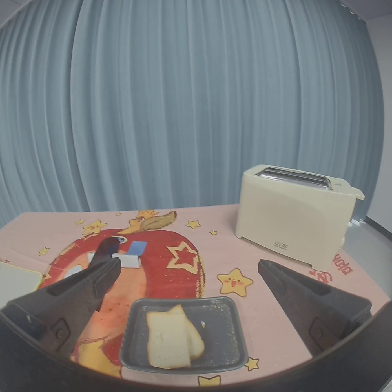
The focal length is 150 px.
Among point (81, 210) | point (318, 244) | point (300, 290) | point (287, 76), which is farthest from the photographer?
point (81, 210)

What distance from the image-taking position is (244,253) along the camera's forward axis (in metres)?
0.296

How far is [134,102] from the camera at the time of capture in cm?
74.0

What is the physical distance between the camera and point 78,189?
0.896m

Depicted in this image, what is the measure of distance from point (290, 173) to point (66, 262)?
544mm

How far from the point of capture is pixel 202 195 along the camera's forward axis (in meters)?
1.021

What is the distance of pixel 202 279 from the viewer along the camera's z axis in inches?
9.58

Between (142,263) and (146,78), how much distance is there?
964mm

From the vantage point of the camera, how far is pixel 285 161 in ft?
3.147

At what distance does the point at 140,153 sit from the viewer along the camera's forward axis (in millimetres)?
870

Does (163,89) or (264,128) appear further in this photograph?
(264,128)

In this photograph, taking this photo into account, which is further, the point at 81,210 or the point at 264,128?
the point at 81,210

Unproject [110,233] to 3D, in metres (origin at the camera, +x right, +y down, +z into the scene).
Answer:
(-0.235, 0.107, 0.364)

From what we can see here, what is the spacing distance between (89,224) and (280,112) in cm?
119.1

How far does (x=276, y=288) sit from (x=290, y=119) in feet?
3.725

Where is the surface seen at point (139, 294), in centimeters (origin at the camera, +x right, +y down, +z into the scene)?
(-9.5, 16.9, 21.3)

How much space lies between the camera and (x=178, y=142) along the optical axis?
864mm
